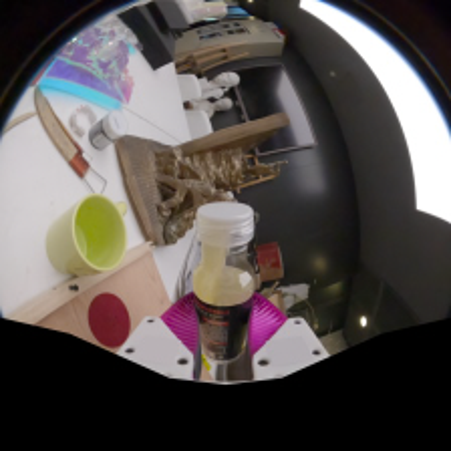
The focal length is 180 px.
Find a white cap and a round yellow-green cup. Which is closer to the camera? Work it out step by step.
White cap: at (222, 224), depth ~ 9.5 cm
Round yellow-green cup: at (89, 238), depth ~ 17.8 cm
Comparison: 9.5 < 17.8
Closer: white cap
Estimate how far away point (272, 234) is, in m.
2.442
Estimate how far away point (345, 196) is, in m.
2.221
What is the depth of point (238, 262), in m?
0.108
